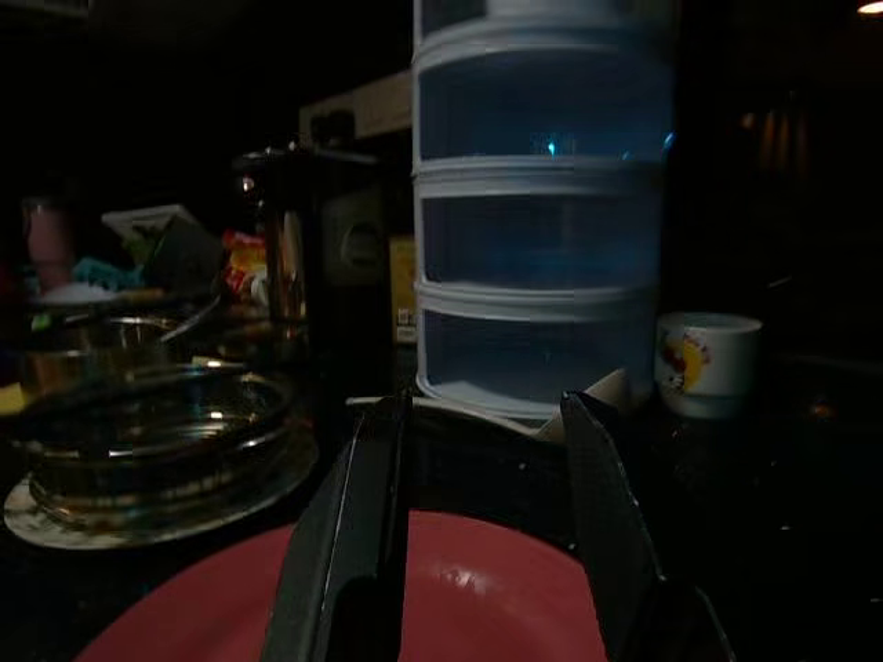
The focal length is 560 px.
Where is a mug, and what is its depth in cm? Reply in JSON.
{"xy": [707, 350], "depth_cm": 47.3}
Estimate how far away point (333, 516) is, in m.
0.074
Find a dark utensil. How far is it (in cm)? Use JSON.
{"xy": [341, 582], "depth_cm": 6.5}
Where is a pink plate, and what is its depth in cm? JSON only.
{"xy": [491, 593], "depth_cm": 26.1}
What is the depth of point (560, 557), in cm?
26.7
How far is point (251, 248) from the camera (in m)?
1.027
